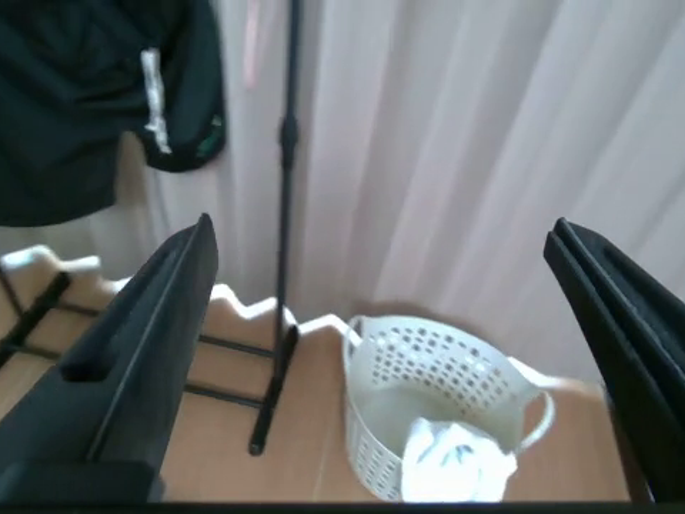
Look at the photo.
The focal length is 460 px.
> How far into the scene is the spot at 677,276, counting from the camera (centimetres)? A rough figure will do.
112 cm
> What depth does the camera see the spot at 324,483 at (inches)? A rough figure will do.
46 in
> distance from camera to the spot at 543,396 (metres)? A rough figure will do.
1.06 m
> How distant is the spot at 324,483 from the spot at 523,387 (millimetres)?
548 mm
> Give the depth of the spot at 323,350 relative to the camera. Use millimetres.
1456 mm
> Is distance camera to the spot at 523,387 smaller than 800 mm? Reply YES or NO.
NO
